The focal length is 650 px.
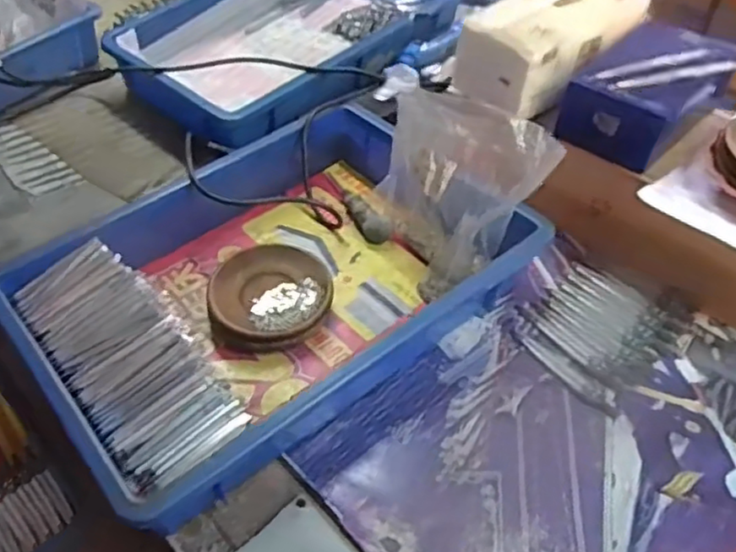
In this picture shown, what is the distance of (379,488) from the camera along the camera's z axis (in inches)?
19.76

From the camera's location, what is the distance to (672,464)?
53.1 centimetres

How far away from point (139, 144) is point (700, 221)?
594mm

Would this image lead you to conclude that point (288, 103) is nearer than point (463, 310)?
No

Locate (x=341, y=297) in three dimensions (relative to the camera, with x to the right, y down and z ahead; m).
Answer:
(-0.027, 0.021, 0.624)

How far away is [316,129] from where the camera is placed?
69.2 cm

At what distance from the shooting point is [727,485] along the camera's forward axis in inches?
20.59

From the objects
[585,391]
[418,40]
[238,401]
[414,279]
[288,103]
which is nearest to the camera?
[238,401]

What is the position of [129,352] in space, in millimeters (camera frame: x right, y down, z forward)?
(-193, 61, 499)

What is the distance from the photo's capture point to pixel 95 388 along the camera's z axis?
0.48m

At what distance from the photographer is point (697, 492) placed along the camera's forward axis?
1.700 feet

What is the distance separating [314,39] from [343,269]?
461mm

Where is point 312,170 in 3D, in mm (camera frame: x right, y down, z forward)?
(-64, -117, 720)

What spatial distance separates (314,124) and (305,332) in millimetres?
243

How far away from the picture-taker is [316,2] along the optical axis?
1.01 metres

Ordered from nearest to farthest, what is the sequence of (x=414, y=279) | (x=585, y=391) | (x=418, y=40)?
1. (x=585, y=391)
2. (x=414, y=279)
3. (x=418, y=40)

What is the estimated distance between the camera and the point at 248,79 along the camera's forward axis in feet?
2.81

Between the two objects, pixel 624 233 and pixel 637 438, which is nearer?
pixel 637 438

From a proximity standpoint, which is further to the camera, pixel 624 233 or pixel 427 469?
pixel 624 233

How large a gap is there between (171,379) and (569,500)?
31.6 centimetres

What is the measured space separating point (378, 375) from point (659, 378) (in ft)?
0.76

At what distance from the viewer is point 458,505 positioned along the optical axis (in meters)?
0.50

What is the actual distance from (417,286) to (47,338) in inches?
13.34
